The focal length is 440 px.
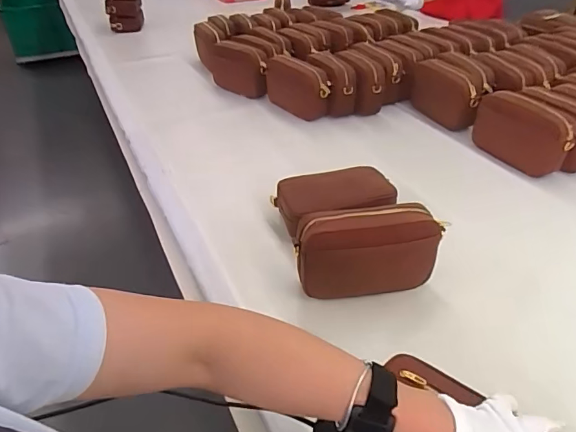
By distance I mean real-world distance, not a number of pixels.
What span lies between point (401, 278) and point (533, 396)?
208 mm

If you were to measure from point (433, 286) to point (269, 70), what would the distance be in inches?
27.90

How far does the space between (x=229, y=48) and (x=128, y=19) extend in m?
0.686

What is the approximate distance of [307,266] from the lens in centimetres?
59.4

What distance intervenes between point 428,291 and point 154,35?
1.457m

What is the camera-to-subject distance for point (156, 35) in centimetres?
163.7

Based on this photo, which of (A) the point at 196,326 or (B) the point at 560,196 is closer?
(A) the point at 196,326

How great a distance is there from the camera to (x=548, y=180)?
2.835 feet

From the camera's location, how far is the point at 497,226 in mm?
778

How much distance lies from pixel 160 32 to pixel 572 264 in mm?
1533

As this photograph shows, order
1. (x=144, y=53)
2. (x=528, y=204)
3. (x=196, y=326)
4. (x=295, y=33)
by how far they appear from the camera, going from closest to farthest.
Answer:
1. (x=196, y=326)
2. (x=528, y=204)
3. (x=295, y=33)
4. (x=144, y=53)

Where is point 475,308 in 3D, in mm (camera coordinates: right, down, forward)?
(273, 135, 644)

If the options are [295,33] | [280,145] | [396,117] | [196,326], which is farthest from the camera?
[295,33]

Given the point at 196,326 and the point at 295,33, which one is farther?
the point at 295,33

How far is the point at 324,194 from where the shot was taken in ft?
2.458

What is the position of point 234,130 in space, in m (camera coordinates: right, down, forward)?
(-0.129, -0.206, 1.058)

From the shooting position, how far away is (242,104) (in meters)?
1.174

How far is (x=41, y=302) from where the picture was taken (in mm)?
264

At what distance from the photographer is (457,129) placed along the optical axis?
1037 millimetres

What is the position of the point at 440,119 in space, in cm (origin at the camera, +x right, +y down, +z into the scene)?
(36.6, -23.1, 105.7)

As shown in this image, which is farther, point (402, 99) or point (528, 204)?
point (402, 99)

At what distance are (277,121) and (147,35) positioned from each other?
0.891 meters

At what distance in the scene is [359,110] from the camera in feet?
3.681
